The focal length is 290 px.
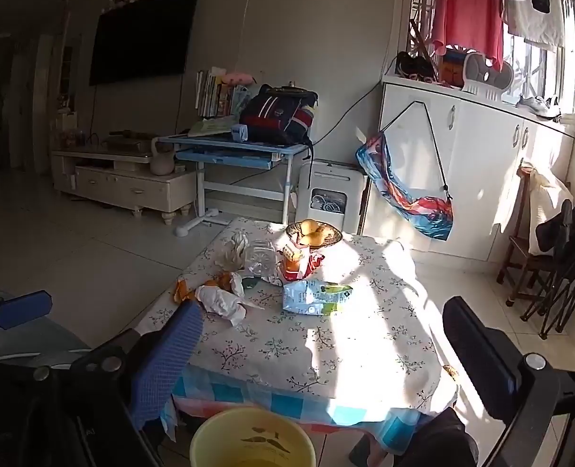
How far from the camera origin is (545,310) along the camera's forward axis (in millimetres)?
1016

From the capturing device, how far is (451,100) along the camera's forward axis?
117.8 cm

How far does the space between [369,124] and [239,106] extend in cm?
79.4

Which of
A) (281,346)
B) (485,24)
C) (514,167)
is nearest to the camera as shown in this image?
(281,346)

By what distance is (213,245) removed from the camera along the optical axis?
2.341ft

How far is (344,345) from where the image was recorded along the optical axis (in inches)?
17.12

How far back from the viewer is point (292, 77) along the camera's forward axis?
1.598 metres

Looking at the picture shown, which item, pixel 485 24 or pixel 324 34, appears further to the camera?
pixel 324 34

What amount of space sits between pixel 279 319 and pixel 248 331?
64 millimetres

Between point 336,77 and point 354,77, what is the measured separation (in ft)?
0.353

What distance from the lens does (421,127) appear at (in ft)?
4.204

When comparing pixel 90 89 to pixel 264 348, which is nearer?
pixel 264 348

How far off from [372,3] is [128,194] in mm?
2008

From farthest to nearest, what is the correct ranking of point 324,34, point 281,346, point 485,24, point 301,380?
point 324,34 > point 485,24 > point 281,346 > point 301,380

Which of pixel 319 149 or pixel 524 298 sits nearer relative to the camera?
pixel 524 298

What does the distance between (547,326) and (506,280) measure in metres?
0.469

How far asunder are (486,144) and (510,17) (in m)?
0.760

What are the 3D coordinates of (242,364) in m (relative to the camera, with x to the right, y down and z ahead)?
(-0.072, 0.198, 0.407)

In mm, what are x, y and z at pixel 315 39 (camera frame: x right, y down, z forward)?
(135, -1166, 1467)

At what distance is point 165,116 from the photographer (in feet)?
6.372

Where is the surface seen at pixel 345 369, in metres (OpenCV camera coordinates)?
(0.080, 0.200, 0.389)

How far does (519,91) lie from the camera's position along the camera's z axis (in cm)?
134.5

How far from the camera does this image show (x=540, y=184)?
107.9 cm
